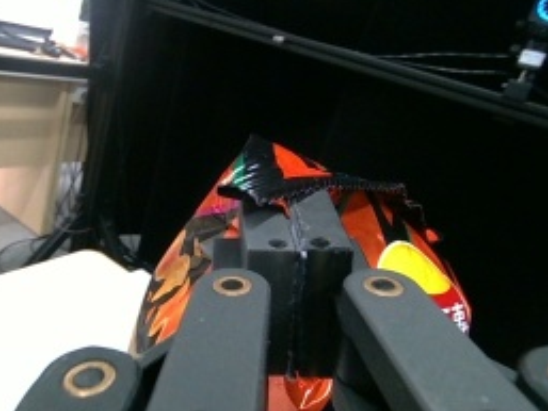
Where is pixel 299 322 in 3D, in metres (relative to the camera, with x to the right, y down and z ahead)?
(0.005, 0.022, 0.089)

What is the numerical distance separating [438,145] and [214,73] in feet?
2.18

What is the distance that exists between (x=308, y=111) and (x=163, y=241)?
69.0 centimetres

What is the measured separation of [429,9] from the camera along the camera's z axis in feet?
3.59

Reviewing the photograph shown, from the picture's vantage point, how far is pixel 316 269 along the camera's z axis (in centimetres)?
8.7

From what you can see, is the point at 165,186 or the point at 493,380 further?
the point at 165,186

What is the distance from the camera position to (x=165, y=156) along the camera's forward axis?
151.0 centimetres

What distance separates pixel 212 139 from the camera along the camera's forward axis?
1.42 meters

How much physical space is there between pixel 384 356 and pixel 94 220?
1676 mm

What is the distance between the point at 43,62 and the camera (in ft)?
4.02

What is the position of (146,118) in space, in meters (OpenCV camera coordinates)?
(-0.432, -0.294, 1.525)

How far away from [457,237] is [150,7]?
3.522 feet

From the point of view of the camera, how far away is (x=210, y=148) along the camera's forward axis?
1.42m

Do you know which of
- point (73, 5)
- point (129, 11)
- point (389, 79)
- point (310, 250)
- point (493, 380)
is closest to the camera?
point (493, 380)

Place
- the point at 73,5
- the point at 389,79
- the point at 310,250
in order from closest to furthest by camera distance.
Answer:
the point at 310,250 → the point at 389,79 → the point at 73,5

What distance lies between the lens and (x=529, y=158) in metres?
1.05

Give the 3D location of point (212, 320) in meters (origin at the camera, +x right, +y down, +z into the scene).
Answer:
(-0.009, 0.016, 0.066)

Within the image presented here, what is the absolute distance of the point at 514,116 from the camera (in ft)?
3.31

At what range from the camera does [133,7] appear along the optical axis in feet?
4.43

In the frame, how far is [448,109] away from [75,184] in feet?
4.71

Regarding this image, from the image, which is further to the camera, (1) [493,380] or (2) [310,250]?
(2) [310,250]

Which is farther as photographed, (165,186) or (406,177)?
(165,186)

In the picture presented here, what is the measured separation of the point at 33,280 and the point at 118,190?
3.519ft
